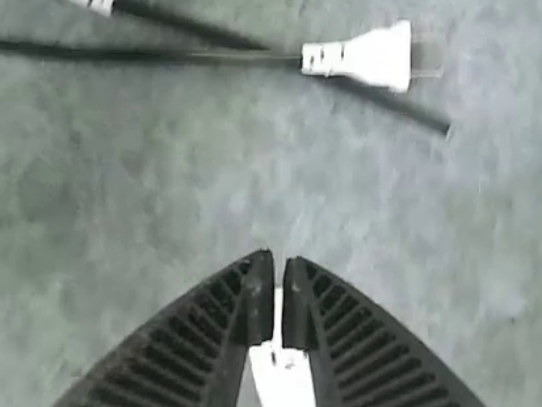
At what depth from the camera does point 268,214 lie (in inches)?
9.25

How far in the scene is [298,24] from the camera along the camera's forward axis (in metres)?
0.218

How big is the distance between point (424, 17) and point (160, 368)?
0.564 ft

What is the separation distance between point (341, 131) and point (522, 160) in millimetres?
75

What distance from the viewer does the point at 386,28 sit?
21.8 cm

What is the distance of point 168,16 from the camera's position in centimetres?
21.7

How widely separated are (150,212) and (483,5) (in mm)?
150

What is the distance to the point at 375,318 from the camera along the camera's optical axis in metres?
0.108

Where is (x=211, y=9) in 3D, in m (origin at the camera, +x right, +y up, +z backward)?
(-0.022, 0.071, -0.217)

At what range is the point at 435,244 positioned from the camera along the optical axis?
0.781 ft

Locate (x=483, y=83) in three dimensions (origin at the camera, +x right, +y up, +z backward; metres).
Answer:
(0.083, 0.047, -0.223)

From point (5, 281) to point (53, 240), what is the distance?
0.024 metres

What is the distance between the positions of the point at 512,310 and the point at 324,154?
105mm

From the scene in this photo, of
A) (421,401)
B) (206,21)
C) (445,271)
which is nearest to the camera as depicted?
(421,401)

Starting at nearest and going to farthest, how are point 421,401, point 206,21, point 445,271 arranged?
point 421,401, point 206,21, point 445,271

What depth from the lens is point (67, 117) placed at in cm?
22.6

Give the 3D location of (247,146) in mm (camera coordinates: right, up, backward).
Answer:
(-9, 22, -229)

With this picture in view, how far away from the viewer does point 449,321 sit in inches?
9.68

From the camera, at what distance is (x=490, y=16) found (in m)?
0.217

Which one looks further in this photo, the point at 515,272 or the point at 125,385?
the point at 515,272

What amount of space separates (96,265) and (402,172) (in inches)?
4.93

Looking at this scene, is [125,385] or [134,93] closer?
[125,385]

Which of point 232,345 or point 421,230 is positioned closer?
point 232,345
